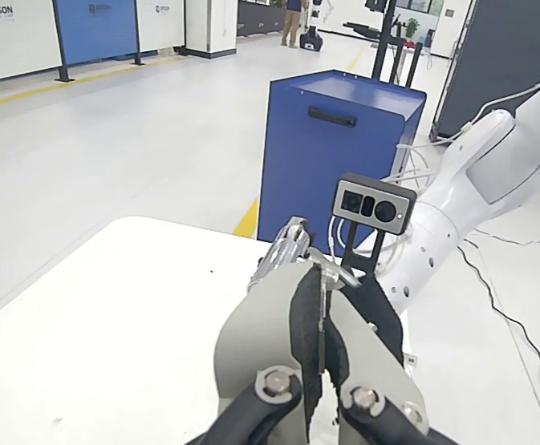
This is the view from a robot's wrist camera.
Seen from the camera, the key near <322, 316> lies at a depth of 0.12 metres.
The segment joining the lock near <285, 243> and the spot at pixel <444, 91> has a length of 4.08 metres.
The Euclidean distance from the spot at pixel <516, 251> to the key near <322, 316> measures 2.68 metres.
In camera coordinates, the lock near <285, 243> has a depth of 0.20 metres.
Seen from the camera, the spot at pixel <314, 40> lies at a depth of 6.49 metres.
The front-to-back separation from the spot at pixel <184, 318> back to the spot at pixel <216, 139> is 2.69 metres.
